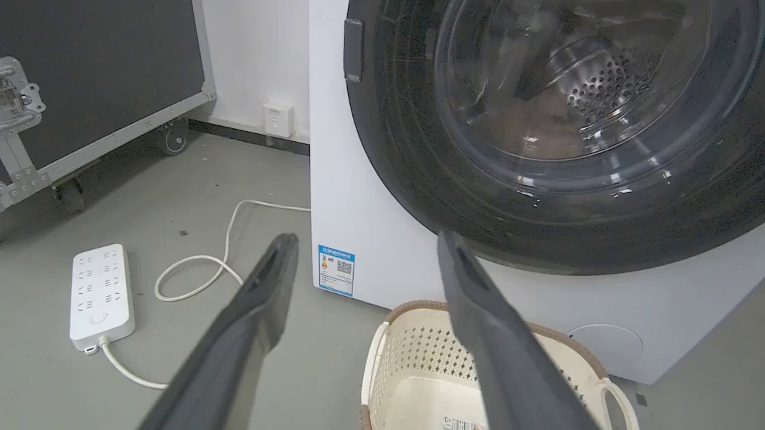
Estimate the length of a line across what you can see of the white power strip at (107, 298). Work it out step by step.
Actual size ≈ 10.4 cm
Endpoints: (70, 303), (128, 296)
Apparent size = √((128 - 70)² + (303 - 296)²) = 58 px
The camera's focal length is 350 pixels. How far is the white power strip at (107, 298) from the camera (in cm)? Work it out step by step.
Depth = focal length · actual size / apparent size = 350 · 10.4 / 58 = 62.8 cm
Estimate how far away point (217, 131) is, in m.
1.297
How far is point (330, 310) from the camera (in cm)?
69.2
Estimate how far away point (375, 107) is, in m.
0.421
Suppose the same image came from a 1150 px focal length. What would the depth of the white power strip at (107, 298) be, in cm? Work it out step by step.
Depth = focal length · actual size / apparent size = 1150 · 10.4 / 58 = 206.2 cm
